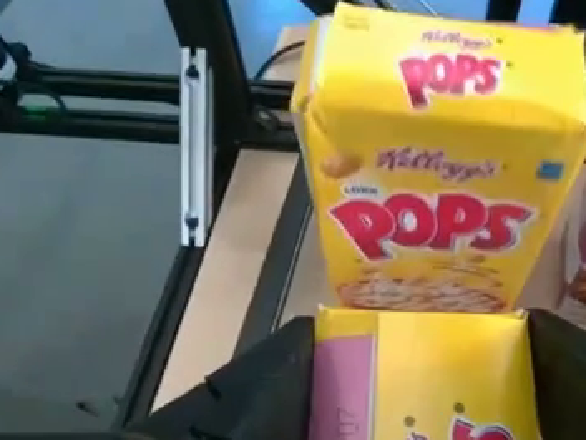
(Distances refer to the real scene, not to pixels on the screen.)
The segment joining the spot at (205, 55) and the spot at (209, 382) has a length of 39 centimetres.
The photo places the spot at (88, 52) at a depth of 217 centimetres.
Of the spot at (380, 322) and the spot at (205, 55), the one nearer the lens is the spot at (380, 322).
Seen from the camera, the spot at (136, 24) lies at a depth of 224 centimetres.
